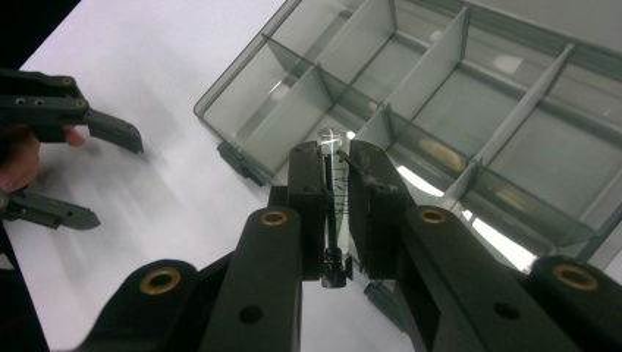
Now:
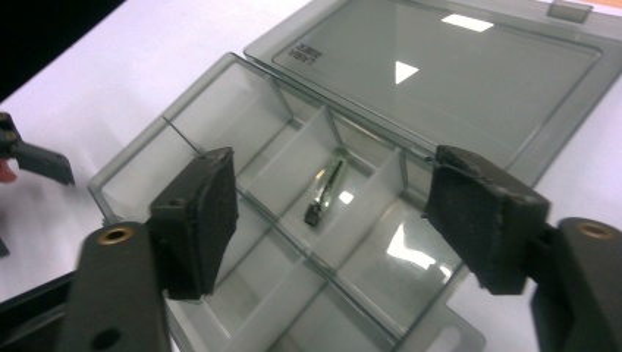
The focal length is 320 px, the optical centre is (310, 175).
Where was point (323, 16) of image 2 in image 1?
out of view
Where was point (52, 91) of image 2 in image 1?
[96, 23]
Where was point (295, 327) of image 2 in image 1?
hidden
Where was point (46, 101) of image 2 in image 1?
[92, 34]
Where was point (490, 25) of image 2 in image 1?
out of view
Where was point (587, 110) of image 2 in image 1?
out of view
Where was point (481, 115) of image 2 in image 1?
out of view
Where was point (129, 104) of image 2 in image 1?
[192, 31]
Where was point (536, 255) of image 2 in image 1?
on the gripper
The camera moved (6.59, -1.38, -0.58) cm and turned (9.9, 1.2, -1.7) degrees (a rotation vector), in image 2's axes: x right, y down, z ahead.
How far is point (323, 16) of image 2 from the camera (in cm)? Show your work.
In image 1: out of view, so can't triangulate
Depth by eye ≈ 27.4 cm
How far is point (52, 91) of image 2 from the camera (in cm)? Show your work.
In image 1: (96, 23)
Lens distortion: small
With the camera's turn undone = (96, 23) rotated by (-9.9, -1.2, 1.7) degrees = (104, 79)
Parallax in x = 104 − 52 = 52 px
Pixels from centre = 104 − 310 = -206 px
Depth = (focal length × move right − pixels from centre × move ahead) / parallax = (320 × 6.59 − (-206) × (-0.58)) / 52 = (2108.8 − 119.48) / 52 = 1989.32 / 52 = 38.3 cm
